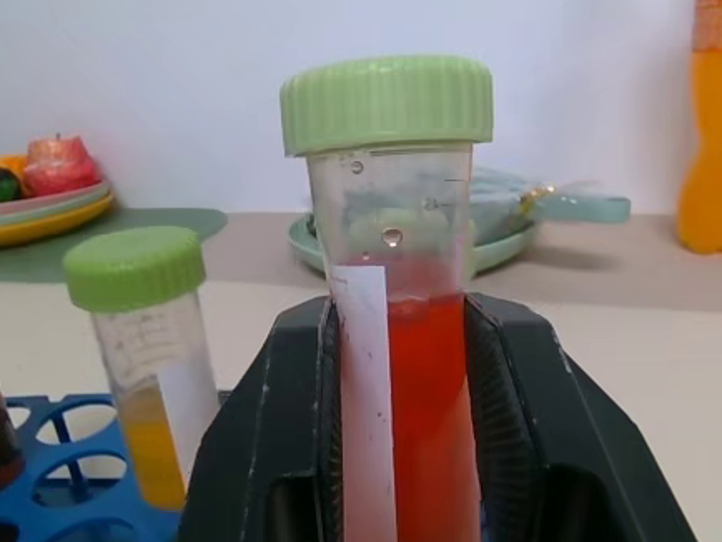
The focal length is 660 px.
How far is point (459,180) from the upright red tube at (403,414)?
Straight line: 3.6 centimeters.
Need to know if point (212,206) is further from the camera than the upright red tube at (403,414). Write 1 for yes and 0 for no.
1
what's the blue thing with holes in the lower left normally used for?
it's normally used to hold tubes upright.
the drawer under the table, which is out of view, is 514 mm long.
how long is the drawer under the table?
the drawer is 514 mm long.
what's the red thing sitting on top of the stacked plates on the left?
it looks like a red apple.
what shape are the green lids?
round, like short cylinders
whether point (155,202) is farther from the viewer than point (410,203)
Write 1 for yes and 0 for no.
1
